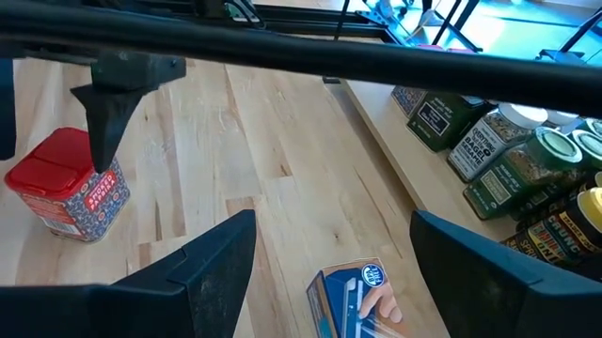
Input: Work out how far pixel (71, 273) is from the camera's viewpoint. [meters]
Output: 0.260
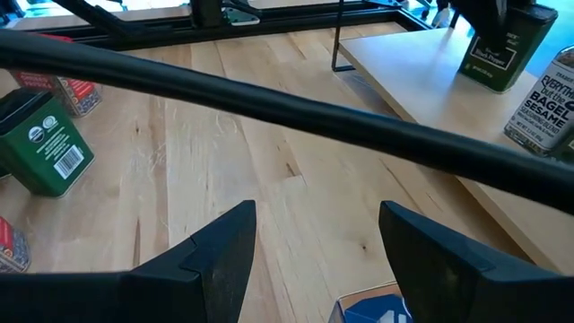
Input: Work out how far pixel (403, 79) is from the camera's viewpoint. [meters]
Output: 0.343
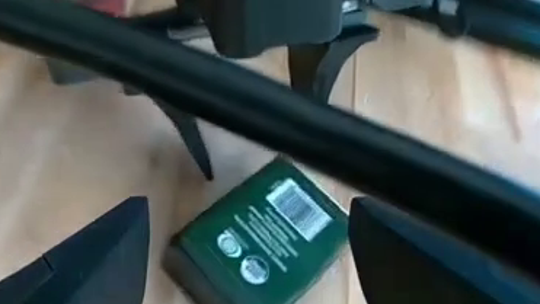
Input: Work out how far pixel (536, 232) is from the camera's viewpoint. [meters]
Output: 0.046
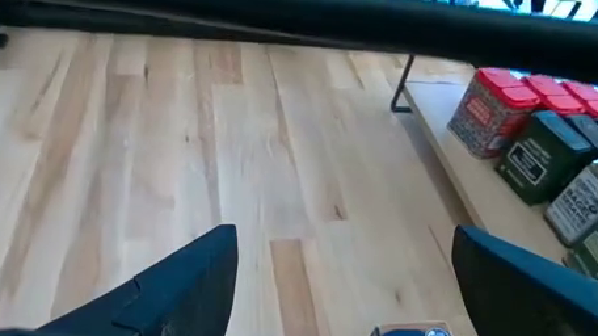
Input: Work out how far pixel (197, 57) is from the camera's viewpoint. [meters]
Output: 0.605
